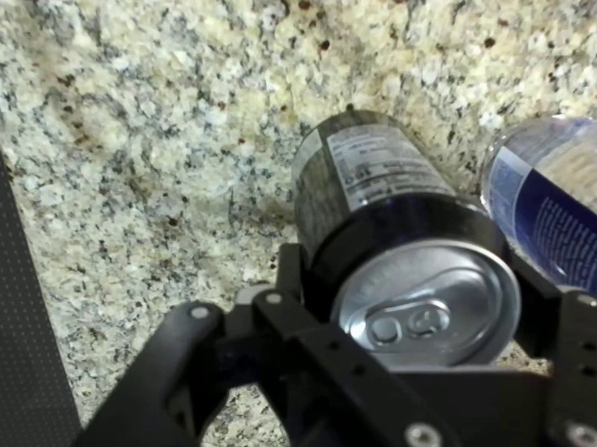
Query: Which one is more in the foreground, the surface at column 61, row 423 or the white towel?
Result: Not in this picture
